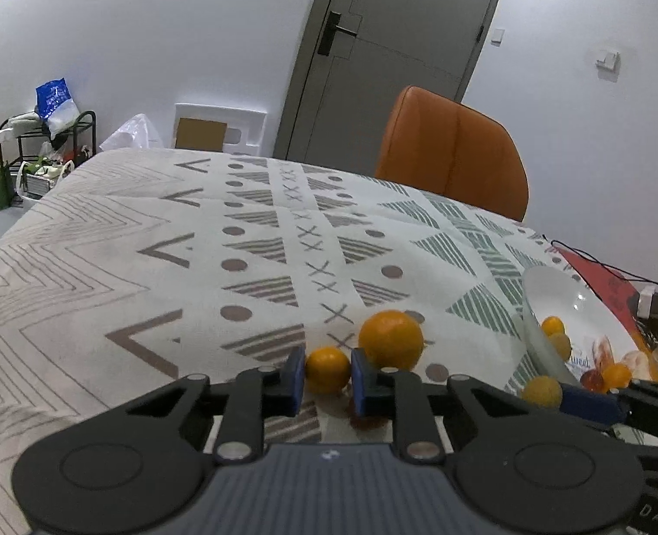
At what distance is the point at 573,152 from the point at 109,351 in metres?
1.290

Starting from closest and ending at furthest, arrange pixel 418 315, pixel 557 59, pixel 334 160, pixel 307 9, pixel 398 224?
pixel 418 315, pixel 398 224, pixel 557 59, pixel 307 9, pixel 334 160

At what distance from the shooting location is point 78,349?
0.426 ft

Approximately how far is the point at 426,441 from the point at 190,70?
5.461 feet

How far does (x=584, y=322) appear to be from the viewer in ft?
0.935

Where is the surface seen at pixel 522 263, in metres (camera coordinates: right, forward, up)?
(0.256, 0.373, 0.008)

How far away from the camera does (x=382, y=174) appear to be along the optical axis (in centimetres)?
60.3

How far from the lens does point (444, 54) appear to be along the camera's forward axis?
133.0 centimetres

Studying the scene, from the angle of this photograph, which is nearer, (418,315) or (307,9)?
(418,315)

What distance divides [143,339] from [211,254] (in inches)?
3.48

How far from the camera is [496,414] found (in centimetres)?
7.7

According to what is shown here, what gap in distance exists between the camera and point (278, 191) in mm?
335

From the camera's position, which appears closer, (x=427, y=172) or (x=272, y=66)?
(x=427, y=172)

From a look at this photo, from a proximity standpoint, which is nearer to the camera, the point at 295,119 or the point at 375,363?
the point at 375,363

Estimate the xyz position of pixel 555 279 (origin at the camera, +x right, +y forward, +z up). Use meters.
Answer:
(0.253, 0.295, -0.011)

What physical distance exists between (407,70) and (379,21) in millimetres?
298

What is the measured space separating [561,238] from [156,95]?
6.040ft

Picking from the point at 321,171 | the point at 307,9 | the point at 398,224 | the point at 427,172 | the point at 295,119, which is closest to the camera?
the point at 398,224

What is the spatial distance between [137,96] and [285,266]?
160.0 cm

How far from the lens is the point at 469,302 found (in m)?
0.261

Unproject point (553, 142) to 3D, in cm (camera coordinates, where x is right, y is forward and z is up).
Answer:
(84.5, 93.5, 48.4)

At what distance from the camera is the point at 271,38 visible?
120.4 centimetres

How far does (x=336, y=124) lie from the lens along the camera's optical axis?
1.522m
